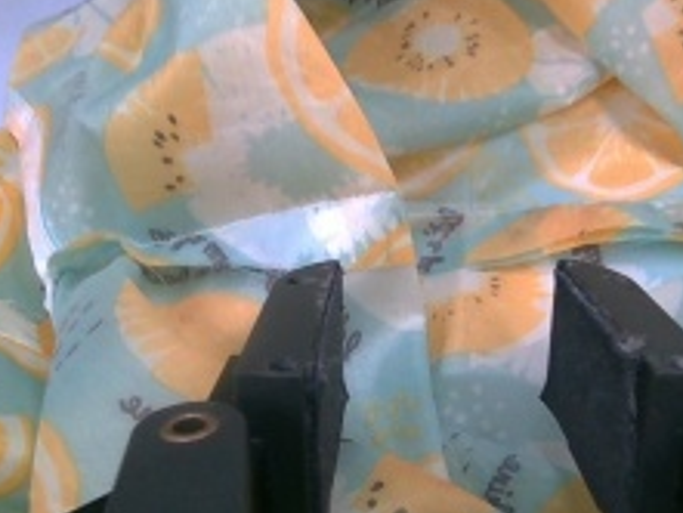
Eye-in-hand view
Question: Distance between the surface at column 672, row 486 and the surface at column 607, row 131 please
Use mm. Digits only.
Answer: 101

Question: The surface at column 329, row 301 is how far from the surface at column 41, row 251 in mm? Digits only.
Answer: 89

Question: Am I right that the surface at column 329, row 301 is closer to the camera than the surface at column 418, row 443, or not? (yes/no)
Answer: Yes.

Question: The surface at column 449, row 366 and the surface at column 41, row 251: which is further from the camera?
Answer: surface at column 41, row 251

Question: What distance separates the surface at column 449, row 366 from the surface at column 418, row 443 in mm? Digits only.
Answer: 18

